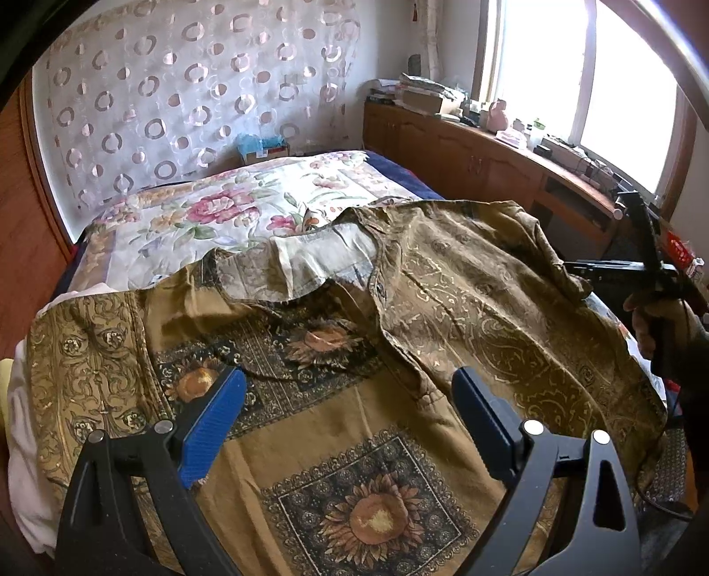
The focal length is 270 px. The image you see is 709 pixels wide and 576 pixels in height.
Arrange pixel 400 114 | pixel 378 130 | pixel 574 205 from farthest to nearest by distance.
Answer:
pixel 378 130 > pixel 400 114 > pixel 574 205

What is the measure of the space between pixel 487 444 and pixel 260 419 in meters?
0.139

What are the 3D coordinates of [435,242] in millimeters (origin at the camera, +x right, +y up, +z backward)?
(101, 67, -302)

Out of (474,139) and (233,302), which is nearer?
(233,302)

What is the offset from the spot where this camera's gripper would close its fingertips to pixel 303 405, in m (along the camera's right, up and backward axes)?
(-0.029, -0.035, -0.041)

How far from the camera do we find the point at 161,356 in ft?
0.594

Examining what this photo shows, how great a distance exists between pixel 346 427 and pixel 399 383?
1.85 inches

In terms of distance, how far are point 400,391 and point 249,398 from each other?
102 millimetres

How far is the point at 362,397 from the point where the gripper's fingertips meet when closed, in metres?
0.055

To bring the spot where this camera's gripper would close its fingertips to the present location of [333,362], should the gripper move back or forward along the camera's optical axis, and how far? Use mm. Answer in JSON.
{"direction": "forward", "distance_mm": 61}

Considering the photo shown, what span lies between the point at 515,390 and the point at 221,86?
1967 mm

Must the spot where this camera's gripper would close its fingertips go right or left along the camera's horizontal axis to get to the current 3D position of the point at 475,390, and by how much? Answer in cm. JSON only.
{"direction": "right", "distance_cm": 4.6}

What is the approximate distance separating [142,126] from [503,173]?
2.100 m

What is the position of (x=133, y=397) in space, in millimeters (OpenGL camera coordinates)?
(-161, -73, -150)

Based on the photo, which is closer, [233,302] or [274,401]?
[274,401]

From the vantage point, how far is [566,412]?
0.154m

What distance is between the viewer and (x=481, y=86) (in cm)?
125.6

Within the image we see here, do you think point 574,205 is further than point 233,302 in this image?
Yes

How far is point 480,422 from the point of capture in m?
0.079

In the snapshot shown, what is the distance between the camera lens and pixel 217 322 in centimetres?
20.3

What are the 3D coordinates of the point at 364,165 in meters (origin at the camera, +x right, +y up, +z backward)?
(0.076, 0.633, -1.191)

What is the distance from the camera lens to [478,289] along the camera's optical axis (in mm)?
255

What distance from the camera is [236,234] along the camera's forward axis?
74.9 centimetres

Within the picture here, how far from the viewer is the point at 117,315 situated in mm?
173

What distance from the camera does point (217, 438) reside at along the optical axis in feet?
0.261

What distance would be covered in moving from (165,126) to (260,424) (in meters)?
1.870

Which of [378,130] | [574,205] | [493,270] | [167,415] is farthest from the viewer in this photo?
[378,130]
